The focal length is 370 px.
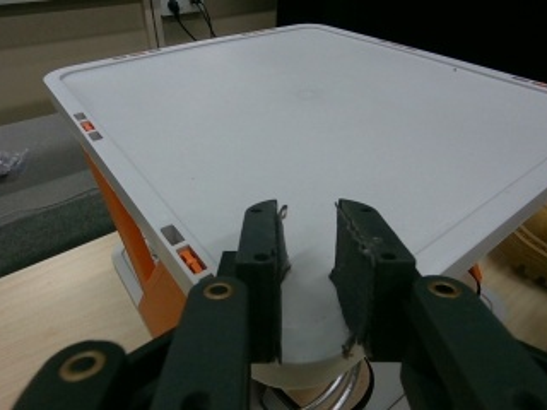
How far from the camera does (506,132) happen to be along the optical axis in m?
0.17

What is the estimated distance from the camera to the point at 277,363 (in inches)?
3.09

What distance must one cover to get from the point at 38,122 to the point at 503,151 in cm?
229.8

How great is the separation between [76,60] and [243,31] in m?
0.66

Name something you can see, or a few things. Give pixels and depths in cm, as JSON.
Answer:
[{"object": "white top shelf", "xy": [344, 128], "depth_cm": 18.3}]

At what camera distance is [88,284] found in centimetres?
31.8

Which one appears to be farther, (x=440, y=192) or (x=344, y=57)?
(x=344, y=57)

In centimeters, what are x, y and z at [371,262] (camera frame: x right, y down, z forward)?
(1.9, 1.1, 7.3)

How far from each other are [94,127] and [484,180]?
0.17 metres

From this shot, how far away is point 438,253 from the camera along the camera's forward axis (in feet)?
0.31

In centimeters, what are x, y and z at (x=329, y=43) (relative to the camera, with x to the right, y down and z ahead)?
(4.4, -12.7, 29.1)

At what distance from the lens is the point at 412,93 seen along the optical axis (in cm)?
21.7

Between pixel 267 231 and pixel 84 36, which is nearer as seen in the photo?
pixel 267 231

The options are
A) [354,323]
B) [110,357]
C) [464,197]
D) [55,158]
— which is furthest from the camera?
[55,158]

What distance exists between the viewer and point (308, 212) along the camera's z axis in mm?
123

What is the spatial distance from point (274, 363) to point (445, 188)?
92mm

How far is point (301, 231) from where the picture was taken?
0.11m

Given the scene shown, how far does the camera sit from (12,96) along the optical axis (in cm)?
119.7
